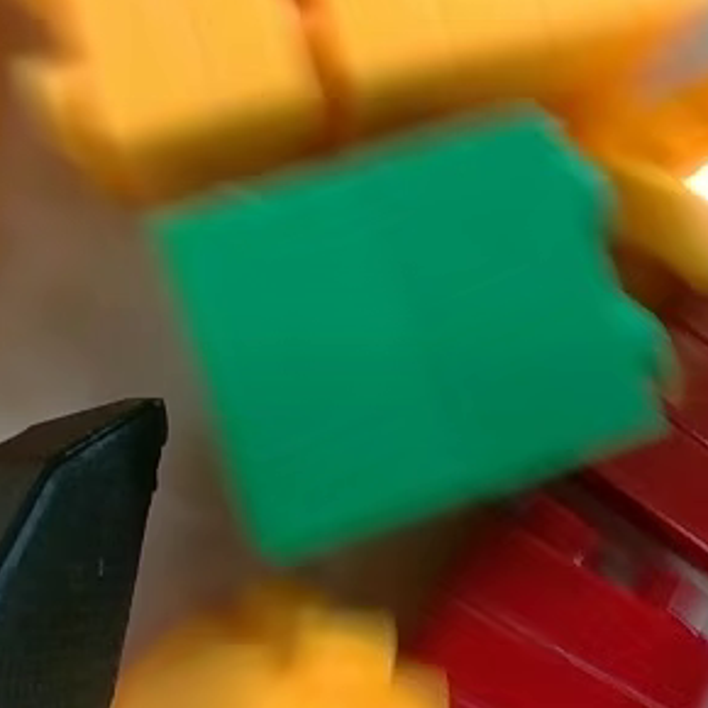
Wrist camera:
<question>Could you tell me the width of the green block? Use meters. Tell me briefly.</question>
<answer>Just about 0.037m.</answer>
<question>Give me the range from the camera to the green block. Use meters. Answer in a sentence.</question>
<answer>The green block sits about 0.085m away.</answer>
